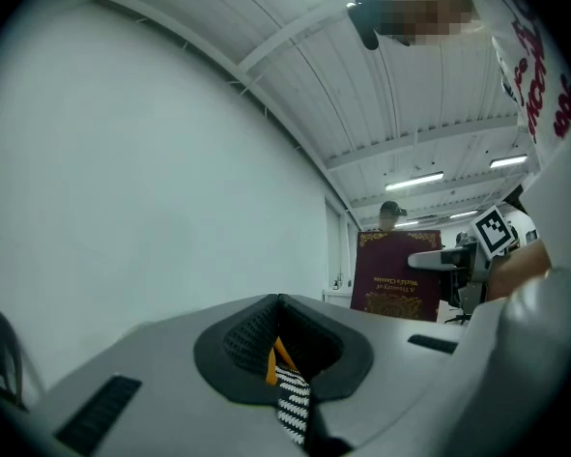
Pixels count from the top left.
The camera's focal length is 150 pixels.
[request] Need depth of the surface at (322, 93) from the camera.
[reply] 1.32 metres.
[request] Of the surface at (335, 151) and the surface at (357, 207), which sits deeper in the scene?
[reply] The surface at (357, 207).
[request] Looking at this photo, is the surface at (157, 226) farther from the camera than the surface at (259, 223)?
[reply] No.
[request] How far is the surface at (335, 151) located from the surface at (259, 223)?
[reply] 1.98 metres.
